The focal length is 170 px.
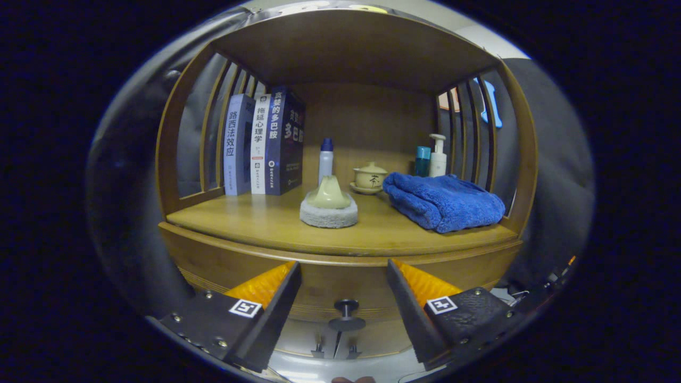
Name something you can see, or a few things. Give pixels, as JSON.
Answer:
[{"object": "drawer knob", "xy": [346, 314]}]

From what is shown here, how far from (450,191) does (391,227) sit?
0.335ft

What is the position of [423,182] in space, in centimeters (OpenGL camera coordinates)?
(11.9, 2.7, -24.3)

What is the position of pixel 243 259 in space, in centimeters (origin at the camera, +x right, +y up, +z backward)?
(-9.9, -6.9, -14.0)

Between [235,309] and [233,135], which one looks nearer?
[235,309]

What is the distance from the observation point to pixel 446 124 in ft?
1.345

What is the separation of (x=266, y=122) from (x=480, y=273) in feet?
1.511

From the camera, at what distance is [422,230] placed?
7.91 inches

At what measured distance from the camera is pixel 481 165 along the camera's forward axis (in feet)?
0.889

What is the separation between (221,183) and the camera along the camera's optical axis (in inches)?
11.63

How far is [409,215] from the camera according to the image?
238mm

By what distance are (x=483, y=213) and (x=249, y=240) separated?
0.288m

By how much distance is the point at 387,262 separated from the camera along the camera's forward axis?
14.4cm

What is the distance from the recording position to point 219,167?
0.921 feet

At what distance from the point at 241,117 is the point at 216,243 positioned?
289 mm

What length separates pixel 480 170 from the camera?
277mm

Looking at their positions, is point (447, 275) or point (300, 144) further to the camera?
point (300, 144)

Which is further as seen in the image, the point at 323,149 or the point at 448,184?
the point at 323,149
